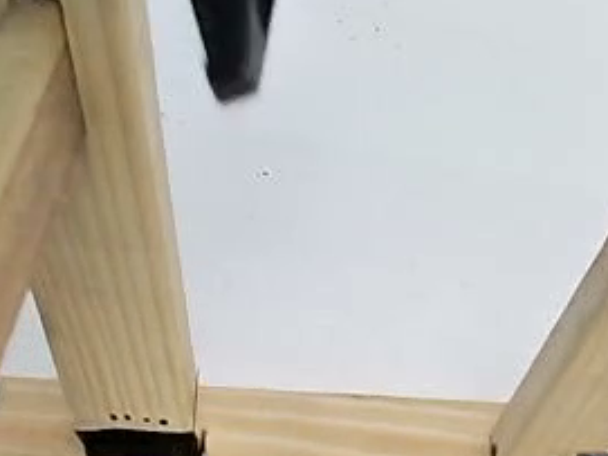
Operator: Report the depth value at the spot at (330, 313). Round it.
Robot: Roughly 29 cm.
Operator: Tell me the distance from the camera to the spot at (72, 414). Round it.
Robot: 22 cm, roughly.
Operator: Determine whether the spot at (413, 432) or the spot at (5, 268) is closer to the camera.
Robot: The spot at (5, 268) sits closer.
Operator: What's the depth to the spot at (144, 360)? Round it.
Robot: Roughly 21 cm.
Operator: Between the spot at (602, 266) and the spot at (144, 360), how far is it? Round it.
Robot: That's roughly 13 cm.
Operator: Tell me the distance from the camera to the spot at (167, 302). Round it.
Robot: 19 cm.
Operator: Let me know the depth of the spot at (602, 266). Round it.
Robot: Close to 18 cm.
